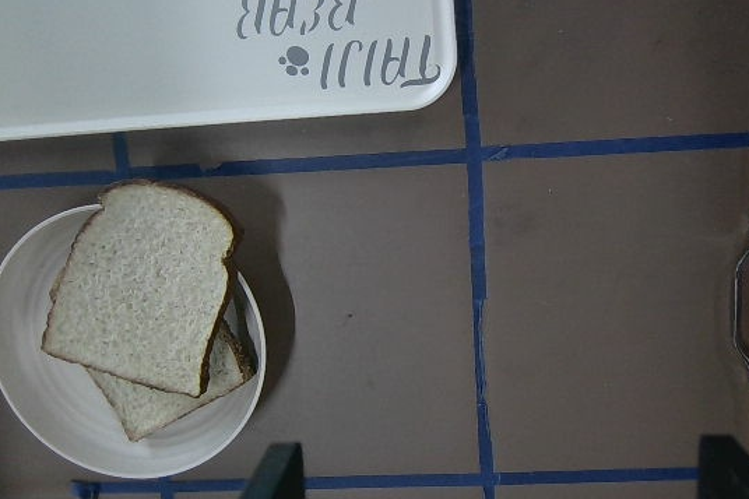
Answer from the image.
lateral correction for the bread near (140, 297): Left: 214 mm.
the plate near (52, 394) offset from fingertips along pointing direction: 308 mm.
the plate near (52, 394) offset left or right of the fingertips: Left: 305 mm.
